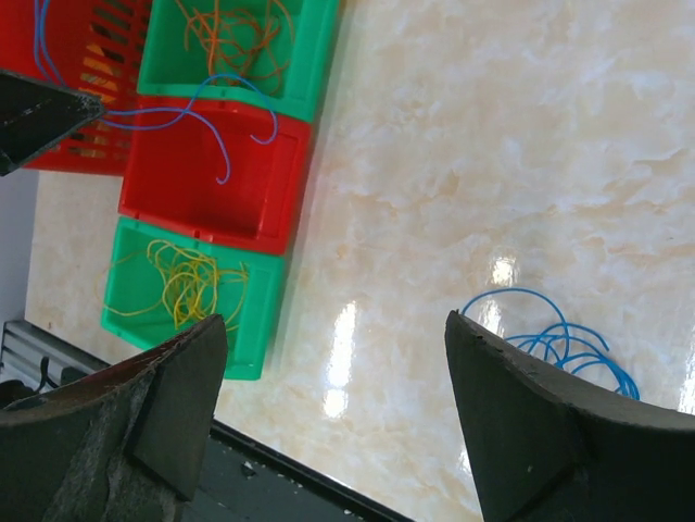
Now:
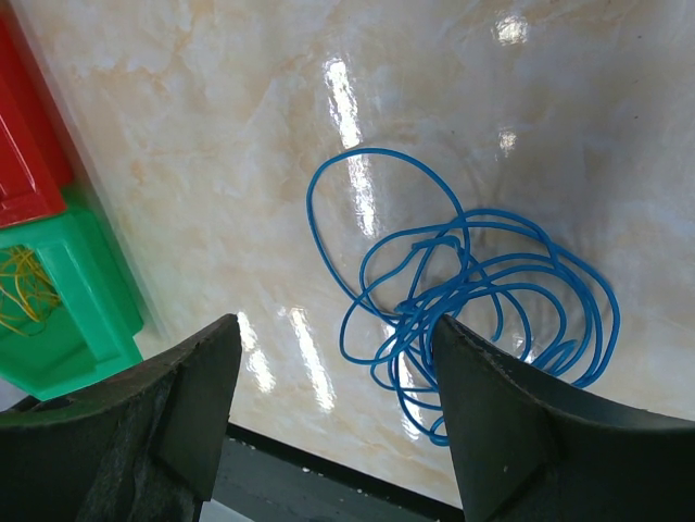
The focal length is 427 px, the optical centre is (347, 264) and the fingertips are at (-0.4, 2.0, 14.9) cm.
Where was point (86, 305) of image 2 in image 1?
[254, 319]
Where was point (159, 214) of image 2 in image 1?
[339, 280]
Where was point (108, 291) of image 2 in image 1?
[271, 316]
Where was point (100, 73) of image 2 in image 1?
[354, 195]
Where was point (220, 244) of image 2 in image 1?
[380, 310]
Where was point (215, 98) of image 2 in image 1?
[429, 231]
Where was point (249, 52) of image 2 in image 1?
[463, 218]
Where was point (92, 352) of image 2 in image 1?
[234, 355]
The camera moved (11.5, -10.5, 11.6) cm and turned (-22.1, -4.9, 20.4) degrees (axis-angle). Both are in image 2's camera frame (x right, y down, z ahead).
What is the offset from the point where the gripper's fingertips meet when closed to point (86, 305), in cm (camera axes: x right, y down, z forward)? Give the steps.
In image 1: (254, 319)
Lens distortion: small
Corrected for the turn = (254, 319) rotated by (22.1, 4.9, -20.4) degrees = (286, 178)
Disparity in x = 286 - 86 = 200 px
Pixels from centre = 286 - 347 = -61 px
Depth = (focal length · move right - pixels from centre · move ahead) / disparity = (427 · 11.5 - (-61) · 11.6) / 200 = (4910.5 - (-707.6)) / 200 = 5618.1 / 200 = 28.1 cm
Right of the camera ≈ -17.4 cm
Down from the camera ≈ 2.7 cm
Offset = (right, down, depth) - fingertips = (-17.4, 2.7, 28.1) - (-0.4, 2.0, 14.9) = (-17.0, 0.7, 13.2) cm
Would the fingertips close on that exact spot? no
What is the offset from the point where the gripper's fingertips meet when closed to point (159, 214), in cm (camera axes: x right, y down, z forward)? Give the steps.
In image 1: (339, 280)
Lens distortion: small
Corrected for the turn = (339, 280) rotated by (22.1, 4.9, -20.4) degrees = (352, 108)
Disparity in x = 352 - 159 = 193 px
Pixels from centre = 352 - 347 = 5 px
Depth = (focal length · move right - pixels from centre · move ahead) / disparity = (427 · 11.5 - 5 · 11.6) / 193 = (4910.5 - 58) / 193 = 4852.5 / 193 = 25.1 cm
Right of the camera ≈ -11.2 cm
Down from the camera ≈ -3.0 cm
Offset = (right, down, depth) - fingertips = (-11.2, -3.0, 25.1) - (-0.4, 2.0, 14.9) = (-10.8, -5.0, 10.2) cm
Would the fingertips close on that exact spot? no
